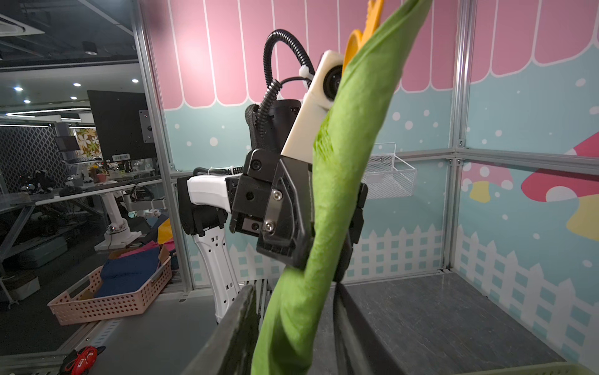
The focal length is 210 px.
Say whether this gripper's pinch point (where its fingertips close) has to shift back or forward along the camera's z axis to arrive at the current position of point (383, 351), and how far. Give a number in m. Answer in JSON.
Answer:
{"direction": "back", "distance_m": 0.034}

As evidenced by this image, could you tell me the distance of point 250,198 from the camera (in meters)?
0.166

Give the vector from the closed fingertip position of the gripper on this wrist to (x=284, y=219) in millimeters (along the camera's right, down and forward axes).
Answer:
(-5, -27, 41)

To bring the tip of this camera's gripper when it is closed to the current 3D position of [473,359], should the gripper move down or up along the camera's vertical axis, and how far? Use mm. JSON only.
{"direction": "down", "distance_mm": 345}

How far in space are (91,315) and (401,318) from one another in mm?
967

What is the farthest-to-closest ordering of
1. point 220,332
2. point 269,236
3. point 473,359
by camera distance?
point 473,359, point 269,236, point 220,332

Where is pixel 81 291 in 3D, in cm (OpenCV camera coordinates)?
(-75.6, 37.2, 74.5)

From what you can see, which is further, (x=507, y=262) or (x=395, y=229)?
(x=395, y=229)

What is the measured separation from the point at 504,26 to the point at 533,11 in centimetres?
7.1

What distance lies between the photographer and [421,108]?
73.7 cm

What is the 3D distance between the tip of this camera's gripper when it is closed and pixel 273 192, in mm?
62

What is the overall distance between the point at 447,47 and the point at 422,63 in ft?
0.313

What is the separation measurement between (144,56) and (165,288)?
0.762m

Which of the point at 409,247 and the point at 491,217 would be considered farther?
the point at 409,247

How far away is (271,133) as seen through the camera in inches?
8.86

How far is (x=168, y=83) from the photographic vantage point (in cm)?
67.6

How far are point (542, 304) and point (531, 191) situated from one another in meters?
0.277

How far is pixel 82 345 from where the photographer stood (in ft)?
1.978

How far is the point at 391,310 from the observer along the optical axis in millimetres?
641

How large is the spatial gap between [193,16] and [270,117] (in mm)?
658

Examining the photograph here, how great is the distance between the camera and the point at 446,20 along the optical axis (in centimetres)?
69.4

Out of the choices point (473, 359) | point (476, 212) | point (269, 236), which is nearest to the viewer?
point (269, 236)

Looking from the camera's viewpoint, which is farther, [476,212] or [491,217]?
[476,212]

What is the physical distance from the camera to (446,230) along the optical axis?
816 millimetres

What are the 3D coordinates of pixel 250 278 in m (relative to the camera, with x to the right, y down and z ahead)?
(-0.172, 0.358, 0.817)

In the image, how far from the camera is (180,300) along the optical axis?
2.433 ft

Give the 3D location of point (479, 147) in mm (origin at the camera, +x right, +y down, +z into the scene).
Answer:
(607, -99, 686)
